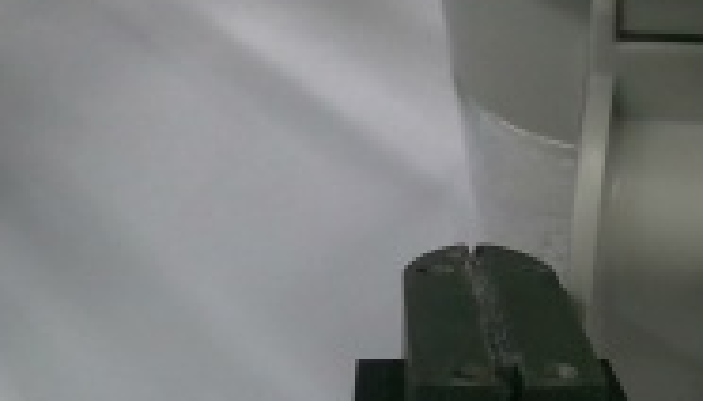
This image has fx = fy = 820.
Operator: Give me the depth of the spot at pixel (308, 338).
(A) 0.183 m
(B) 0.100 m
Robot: A
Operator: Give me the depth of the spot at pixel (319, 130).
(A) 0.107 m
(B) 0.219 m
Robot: B
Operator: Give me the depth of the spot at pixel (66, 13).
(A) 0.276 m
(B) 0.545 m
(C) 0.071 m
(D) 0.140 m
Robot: A
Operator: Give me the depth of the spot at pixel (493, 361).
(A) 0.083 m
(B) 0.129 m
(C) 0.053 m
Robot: A
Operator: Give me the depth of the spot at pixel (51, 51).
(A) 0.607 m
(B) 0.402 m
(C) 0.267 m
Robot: C
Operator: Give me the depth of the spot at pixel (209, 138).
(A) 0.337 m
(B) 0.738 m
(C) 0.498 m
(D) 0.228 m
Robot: D
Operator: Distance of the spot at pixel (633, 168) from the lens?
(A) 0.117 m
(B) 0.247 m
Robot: A
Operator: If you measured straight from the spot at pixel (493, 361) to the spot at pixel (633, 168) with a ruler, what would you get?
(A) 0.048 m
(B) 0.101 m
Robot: A
